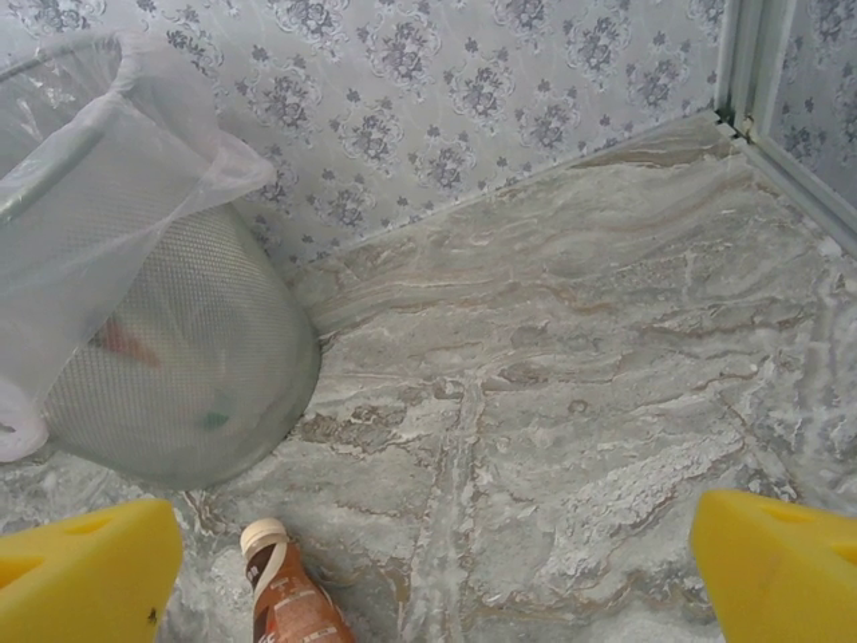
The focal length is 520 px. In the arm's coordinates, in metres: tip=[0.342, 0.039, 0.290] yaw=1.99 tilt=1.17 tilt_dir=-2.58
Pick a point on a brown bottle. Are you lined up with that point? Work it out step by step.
Brown bottle: pixel (292, 612)
Spot straight below the gripper: below the image
Offset right in the image ≈ -0.165 m
Offset up in the image ≈ 0.037 m
Image right, in the arm's axes = (cos(yaw), sin(yaw)) = (cos(1.99), sin(1.99)) = (-0.407, 0.913)
Image up, in the arm's axes = (-sin(yaw), cos(yaw)) = (-0.913, -0.407)
Move = offset right × image right + offset up × image up = -0.165 × (-0.407, 0.913) + 0.037 × (-0.913, -0.407) = (0.033, -0.166) m
Target = tip + move = (0.342, 0.039) + (0.033, -0.166) = (0.375, -0.127) m
Distance to move = √(0.033² + (-0.166)²) = 0.169 m
Lined up (within 0.02 m)? 0.169 ≥ 0.02, so no
